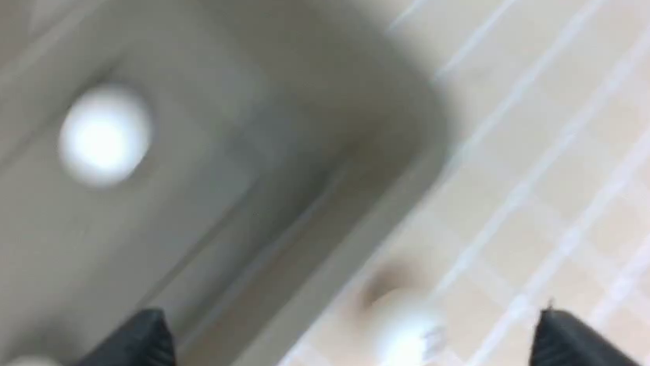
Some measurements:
Seen from the camera, the surface at (380,334) lies at a depth of 35.4 cm.
The lettered ball near (408,339) lies at roughly 35.3 cm from the camera.
From the viewpoint of this photo, the box near (319,112) is 36.8 cm away.
In this image, the depth of the surface at (199,195) is roughly 37.9 cm.
From the viewpoint of this photo, the surface at (574,159) is 44.6 cm away.
Between the lettered ball near (408,339) and the box near (319,112), the distance is 12.5 cm.
Looking at the surface at (21,359) and the surface at (524,302), what sits nearer the lens is the surface at (21,359).
The z-distance from the camera to the surface at (319,334) is 38.3 cm.
